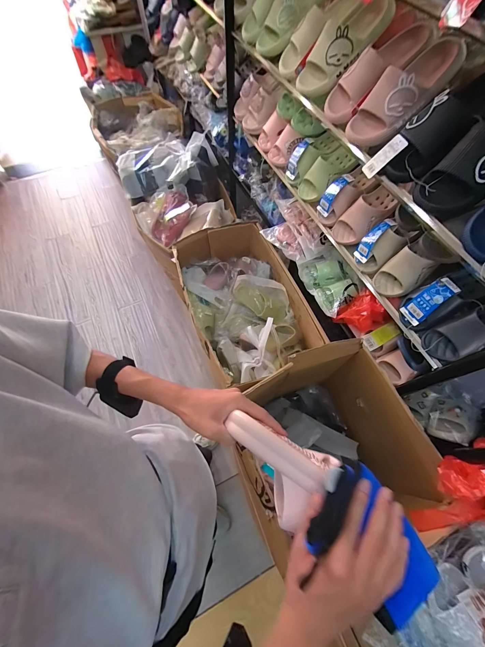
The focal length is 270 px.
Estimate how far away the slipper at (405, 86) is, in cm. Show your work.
Edge pixels: (349, 142), (461, 39)
Actual size across the view: about 34.8 cm
Apparent size = sqrt((461 - 349)^2 + (142 - 39)^2) = 152 px
Distance = focal length * actual size / apparent size = 270 * 34.8 / 152 = 61.8 cm
